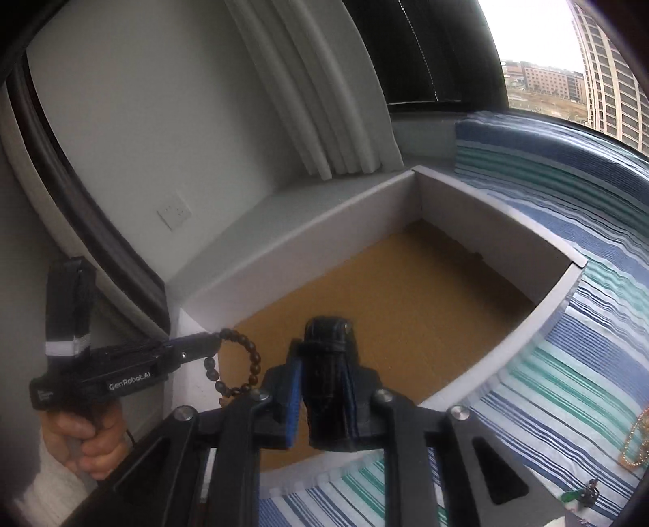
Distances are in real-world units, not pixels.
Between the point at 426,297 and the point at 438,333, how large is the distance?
0.058 m

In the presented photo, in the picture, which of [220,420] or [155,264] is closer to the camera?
[220,420]

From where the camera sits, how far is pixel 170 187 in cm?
64.6

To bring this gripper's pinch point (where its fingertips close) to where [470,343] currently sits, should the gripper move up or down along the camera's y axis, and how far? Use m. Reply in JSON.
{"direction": "down", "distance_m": 0.040}

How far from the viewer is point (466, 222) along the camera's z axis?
311 mm

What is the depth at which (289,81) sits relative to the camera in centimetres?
53.8

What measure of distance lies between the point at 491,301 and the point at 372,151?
53.7 cm

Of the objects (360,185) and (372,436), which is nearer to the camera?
(372,436)

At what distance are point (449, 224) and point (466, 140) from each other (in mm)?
305

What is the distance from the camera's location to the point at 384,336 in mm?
307

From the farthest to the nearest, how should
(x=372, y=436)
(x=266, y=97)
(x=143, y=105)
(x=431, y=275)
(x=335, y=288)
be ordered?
1. (x=266, y=97)
2. (x=143, y=105)
3. (x=335, y=288)
4. (x=431, y=275)
5. (x=372, y=436)

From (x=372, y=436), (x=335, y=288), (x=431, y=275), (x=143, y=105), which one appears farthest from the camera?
(x=143, y=105)

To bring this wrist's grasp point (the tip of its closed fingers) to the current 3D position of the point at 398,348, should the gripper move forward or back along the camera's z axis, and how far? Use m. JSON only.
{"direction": "forward", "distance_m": 0.159}

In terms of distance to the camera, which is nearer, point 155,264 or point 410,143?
point 410,143

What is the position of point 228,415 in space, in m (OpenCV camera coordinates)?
(-0.029, 0.043, 0.066)

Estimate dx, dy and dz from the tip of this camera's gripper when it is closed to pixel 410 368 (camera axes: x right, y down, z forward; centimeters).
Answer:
(10.3, 6.7, 13.5)

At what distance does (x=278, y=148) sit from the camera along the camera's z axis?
78.3cm

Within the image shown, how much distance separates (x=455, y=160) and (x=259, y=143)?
24.11 inches

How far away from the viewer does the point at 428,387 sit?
24.0cm

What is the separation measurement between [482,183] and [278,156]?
656mm

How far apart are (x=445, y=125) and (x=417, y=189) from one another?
0.287m

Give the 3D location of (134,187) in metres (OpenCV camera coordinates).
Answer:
(-0.570, -0.281, 0.574)

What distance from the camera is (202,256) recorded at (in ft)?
2.419

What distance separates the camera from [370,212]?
0.399 meters

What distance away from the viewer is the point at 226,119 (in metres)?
0.644

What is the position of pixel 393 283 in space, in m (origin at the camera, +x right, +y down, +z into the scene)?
(0.107, 0.007, 0.357)

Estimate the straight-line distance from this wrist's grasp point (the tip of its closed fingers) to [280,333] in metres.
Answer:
0.265
